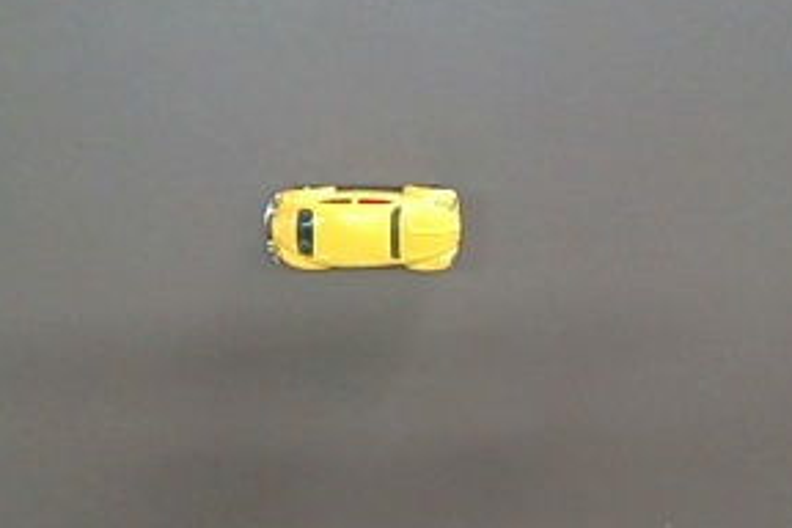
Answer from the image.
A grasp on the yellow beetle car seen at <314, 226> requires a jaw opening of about 2 inches.
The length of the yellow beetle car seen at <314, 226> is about 4 inches.
